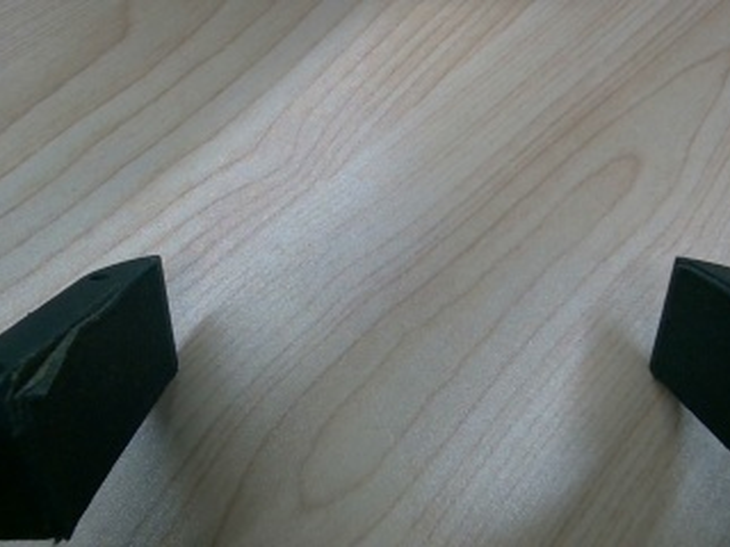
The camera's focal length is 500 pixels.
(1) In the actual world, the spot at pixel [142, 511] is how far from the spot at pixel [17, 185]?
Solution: 9.1 centimeters
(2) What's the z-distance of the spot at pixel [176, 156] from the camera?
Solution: 13.1 centimeters
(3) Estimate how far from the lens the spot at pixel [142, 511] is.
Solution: 9.1 centimeters
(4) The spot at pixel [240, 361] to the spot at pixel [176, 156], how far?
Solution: 6.0 centimeters
